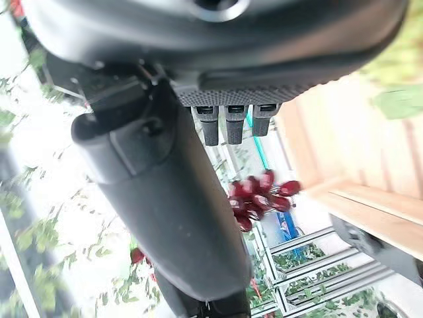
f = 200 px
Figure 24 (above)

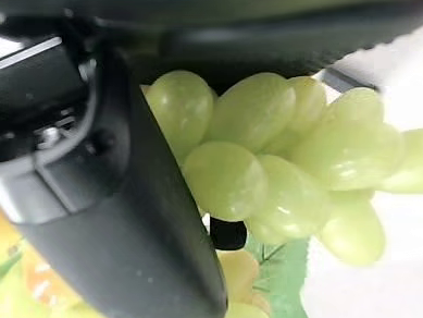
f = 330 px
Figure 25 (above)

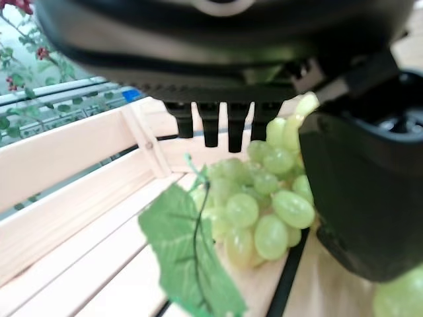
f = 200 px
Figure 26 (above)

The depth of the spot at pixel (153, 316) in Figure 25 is 0.068 meters.
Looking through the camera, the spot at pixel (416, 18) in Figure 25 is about 0.072 meters away.
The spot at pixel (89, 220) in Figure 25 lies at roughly 0.048 meters from the camera.
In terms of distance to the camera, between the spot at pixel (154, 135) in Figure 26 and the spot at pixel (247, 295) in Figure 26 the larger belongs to the spot at pixel (154, 135) in Figure 26.
